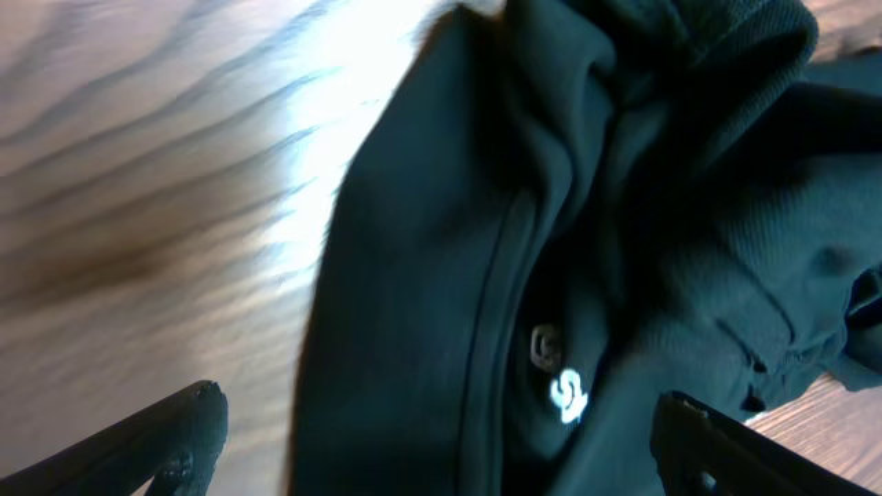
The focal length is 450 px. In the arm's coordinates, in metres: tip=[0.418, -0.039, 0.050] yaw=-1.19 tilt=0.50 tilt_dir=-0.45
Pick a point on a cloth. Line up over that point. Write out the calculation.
Cloth: pixel (613, 178)
Spot straight below the gripper: (383, 340)
Offset right in the image ≈ 0.072 m
Offset up in the image ≈ 0.051 m
Image right, in the arm's axes = (cos(yaw), sin(yaw)) = (cos(-1.19), sin(-1.19)) = (0.372, -0.928)
Image up, in the arm's axes = (-sin(yaw), cos(yaw)) = (0.928, 0.372)
Move = offset right * image right + offset up * image up = 0.072 * (0.372, -0.928) + 0.051 * (0.928, 0.372) = (0.074, -0.048) m
Target = tip + move = (0.418, -0.039) + (0.074, -0.048) = (0.492, -0.087) m
Distance to move = sqrt(0.074^2 + (-0.048)^2) = 0.088 m
Already lined up (within 0.02 m)? 0.088 >= 0.02, so no
